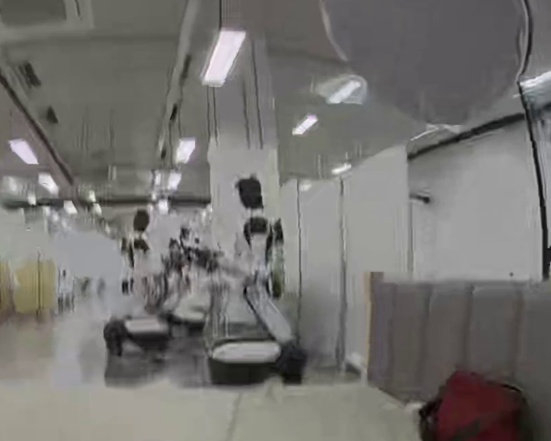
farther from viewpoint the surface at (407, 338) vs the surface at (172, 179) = surface at (172, 179)
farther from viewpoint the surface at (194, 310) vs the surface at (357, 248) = surface at (194, 310)
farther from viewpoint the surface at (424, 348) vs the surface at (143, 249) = surface at (143, 249)
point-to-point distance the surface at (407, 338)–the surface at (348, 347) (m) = 2.46
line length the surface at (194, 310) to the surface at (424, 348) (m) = 4.42
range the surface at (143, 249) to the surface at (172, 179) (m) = 4.84
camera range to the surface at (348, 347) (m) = 3.40
